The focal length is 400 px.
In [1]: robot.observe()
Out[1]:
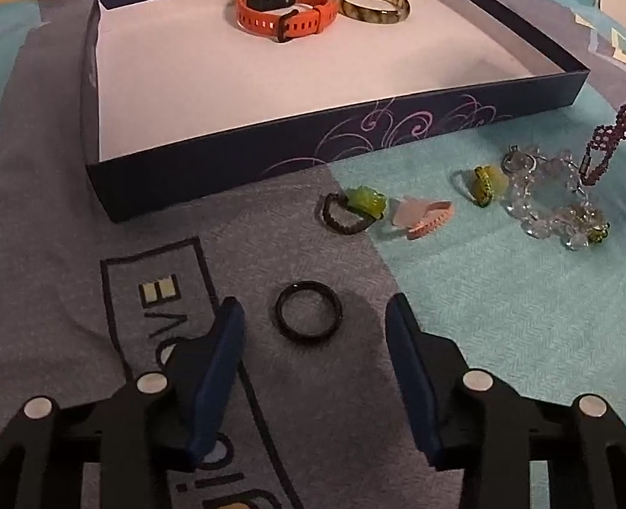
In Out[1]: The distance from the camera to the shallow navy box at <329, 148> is 16.4 centimetres.
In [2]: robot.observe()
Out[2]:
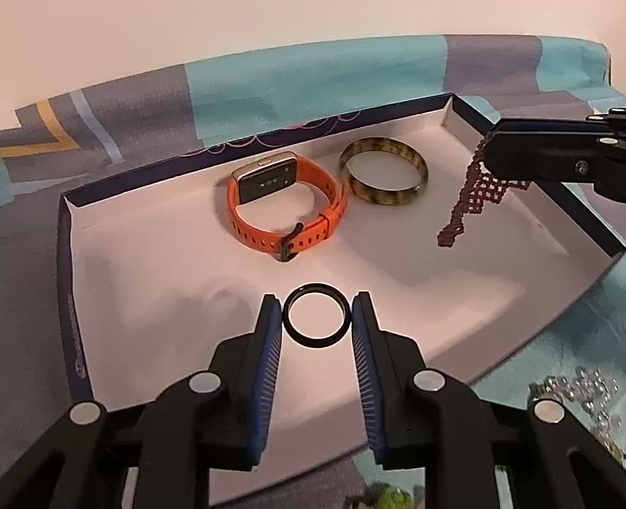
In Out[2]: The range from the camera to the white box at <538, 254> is 23.0 centimetres.
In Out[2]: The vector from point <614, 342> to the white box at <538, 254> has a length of 7.9 centimetres.
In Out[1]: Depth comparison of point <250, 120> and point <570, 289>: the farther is point <250, 120>.
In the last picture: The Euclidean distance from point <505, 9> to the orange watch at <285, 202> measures 35.5 centimetres.
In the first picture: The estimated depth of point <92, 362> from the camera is 11.5 centimetres.
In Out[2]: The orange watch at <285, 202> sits 24.6 centimetres from the camera.
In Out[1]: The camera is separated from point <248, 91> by 19.5 centimetres.
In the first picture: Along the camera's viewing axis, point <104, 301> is 12.8 centimetres out.
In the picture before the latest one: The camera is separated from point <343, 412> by 11.8 centimetres.
